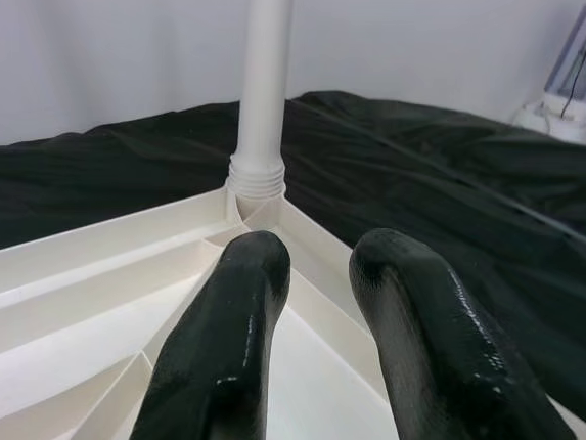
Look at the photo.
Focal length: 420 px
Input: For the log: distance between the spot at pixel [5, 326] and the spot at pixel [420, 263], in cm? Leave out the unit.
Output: 27.0
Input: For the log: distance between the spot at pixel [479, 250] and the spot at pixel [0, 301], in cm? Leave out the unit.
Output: 42.4
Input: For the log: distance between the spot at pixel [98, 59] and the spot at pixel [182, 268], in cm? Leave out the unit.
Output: 28.3
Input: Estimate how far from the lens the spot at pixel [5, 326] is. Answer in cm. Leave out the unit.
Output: 25.0
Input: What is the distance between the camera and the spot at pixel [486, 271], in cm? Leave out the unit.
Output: 40.6
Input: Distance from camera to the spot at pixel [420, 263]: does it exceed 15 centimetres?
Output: nope
